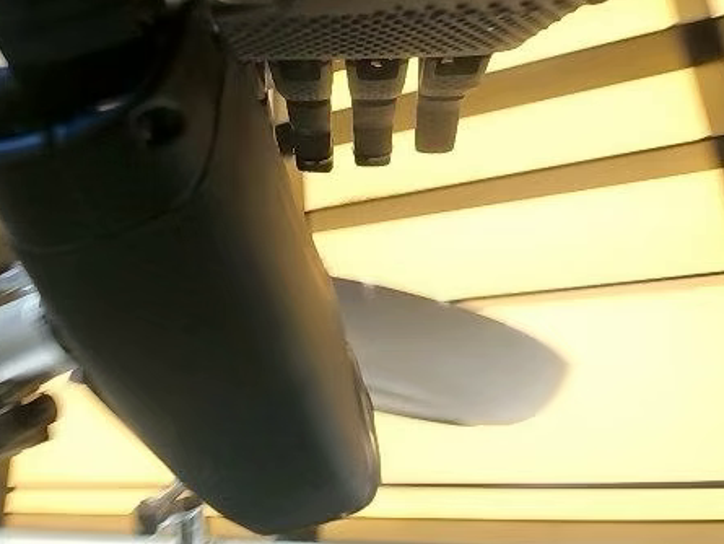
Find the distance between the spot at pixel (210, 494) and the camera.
8.8 centimetres
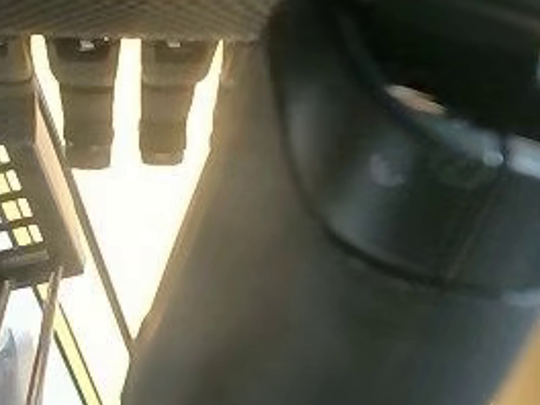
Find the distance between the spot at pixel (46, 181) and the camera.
41.8 centimetres
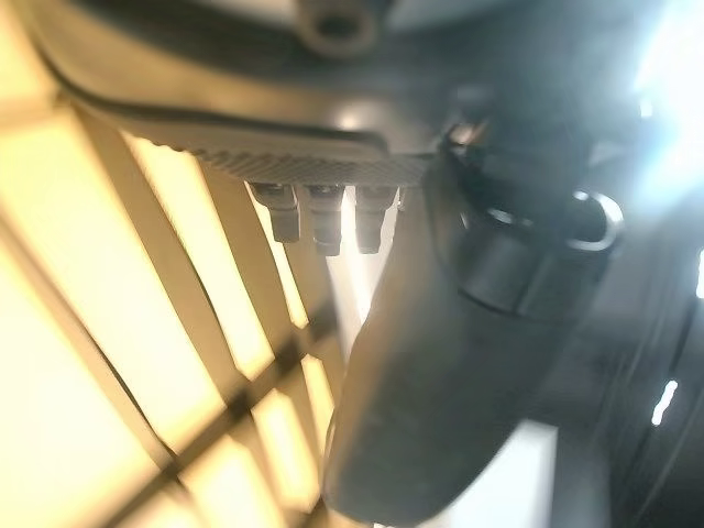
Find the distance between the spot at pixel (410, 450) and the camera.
8.1 centimetres
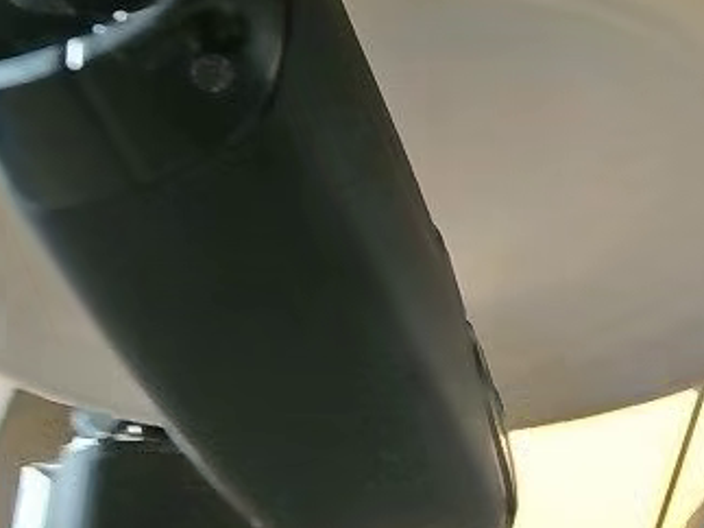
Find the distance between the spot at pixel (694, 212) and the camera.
15.7 centimetres
